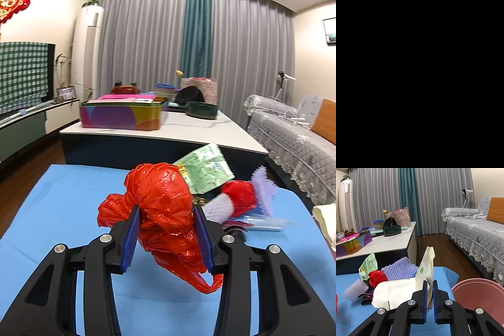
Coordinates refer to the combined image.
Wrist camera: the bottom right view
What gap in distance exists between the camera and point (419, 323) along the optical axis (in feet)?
0.204

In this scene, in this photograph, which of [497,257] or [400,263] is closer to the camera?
[400,263]

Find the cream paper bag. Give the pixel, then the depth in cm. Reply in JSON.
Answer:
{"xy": [404, 287], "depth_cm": 16.8}

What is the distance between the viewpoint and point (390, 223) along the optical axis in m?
0.778

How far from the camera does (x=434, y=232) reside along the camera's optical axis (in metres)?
2.257

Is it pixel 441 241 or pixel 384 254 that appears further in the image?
pixel 441 241

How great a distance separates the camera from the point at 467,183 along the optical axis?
1.748m

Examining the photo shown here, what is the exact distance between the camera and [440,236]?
2.064 metres

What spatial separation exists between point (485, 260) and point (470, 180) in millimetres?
2246

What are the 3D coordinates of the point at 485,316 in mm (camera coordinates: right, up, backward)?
(47, -47, -50)

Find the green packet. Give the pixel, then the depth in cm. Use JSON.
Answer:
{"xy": [368, 265], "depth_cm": 37.6}

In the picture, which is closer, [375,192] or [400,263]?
[400,263]

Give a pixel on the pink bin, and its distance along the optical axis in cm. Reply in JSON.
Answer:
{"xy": [482, 298], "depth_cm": 34.2}

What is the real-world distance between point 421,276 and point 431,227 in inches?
84.88

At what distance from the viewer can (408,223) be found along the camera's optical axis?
0.943m

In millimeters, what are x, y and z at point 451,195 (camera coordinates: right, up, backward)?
(691, 1310, -1908)

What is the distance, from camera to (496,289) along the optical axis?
28.8 centimetres

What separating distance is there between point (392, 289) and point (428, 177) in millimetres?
2362

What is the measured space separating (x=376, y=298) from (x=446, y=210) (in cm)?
174.1

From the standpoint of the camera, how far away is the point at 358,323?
189mm
